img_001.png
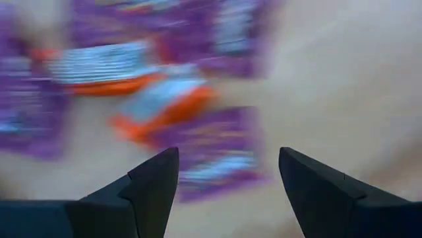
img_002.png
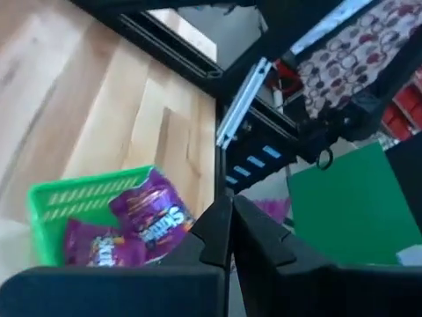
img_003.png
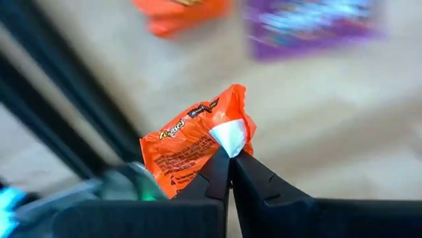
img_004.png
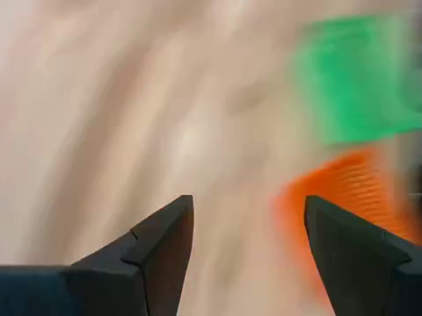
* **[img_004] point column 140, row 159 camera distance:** 0.286 meters.
